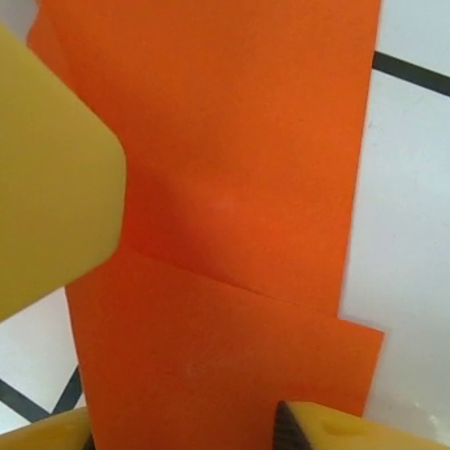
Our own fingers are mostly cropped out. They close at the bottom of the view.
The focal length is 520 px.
Estimate how much forward motion is left before the fingertips draw even with the orange paper sheet at pixel (217, 42). Answer in cm.
5.4 cm.
What's the vertical misalignment between the gripper heading and the orange paper sheet at pixel (217, 42), seen in the wrist cam (cm)?
6.1 cm up.
What lateral correction lines the TCP up with the orange paper sheet at pixel (217, 42) (cm)?
0.5 cm right.
